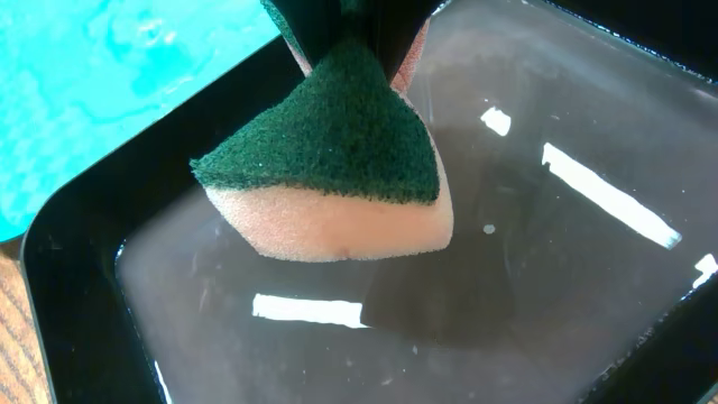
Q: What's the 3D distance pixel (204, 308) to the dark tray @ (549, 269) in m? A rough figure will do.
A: Somewhere around 0.14 meters.
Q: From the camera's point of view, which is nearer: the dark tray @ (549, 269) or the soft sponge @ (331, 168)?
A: Pretty sure it's the soft sponge.
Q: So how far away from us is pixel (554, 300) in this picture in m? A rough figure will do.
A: Somewhere near 0.13 meters.
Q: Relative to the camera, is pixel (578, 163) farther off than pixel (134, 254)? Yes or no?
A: No.
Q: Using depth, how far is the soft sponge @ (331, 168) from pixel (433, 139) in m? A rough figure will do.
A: 0.11 meters or so.
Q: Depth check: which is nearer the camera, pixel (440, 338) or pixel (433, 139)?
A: Pixel (440, 338) is closest.
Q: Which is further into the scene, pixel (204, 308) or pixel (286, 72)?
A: Pixel (286, 72) sits farther back.
